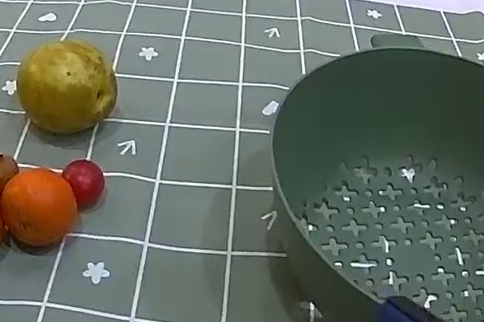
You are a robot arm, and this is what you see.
If this photo were rotated 180 degrees, which would then sit nearer the top edge, the empty green colander or the yellow-green pear?
the empty green colander
If a robot used the empty green colander's position as its estimate of where the yellow-green pear is, which way would that estimate be off in the image, right or left?
right
Moving the yellow-green pear away from the photo's centre by pushing: which side is the pusher on, left or right?
right
Is the red plum the wrong answer to 'which is more to the right in this image, the red plum or the empty green colander?'
yes
Splitting the image down the middle and listing items per half, on which half's list, left or right, does the red plum appear?
left
